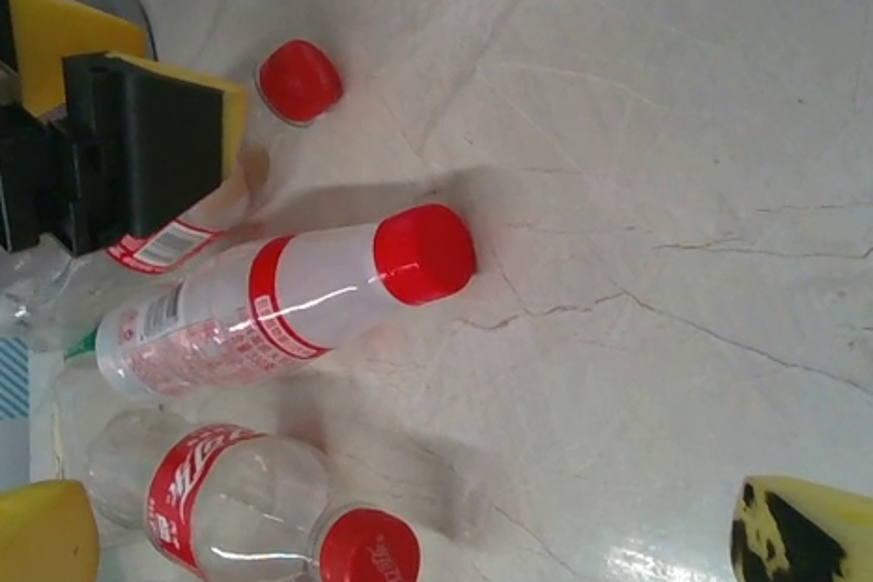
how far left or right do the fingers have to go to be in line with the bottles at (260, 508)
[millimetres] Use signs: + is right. -53
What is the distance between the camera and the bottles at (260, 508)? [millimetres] 266
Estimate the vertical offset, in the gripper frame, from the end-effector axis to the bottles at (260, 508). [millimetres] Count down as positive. 133
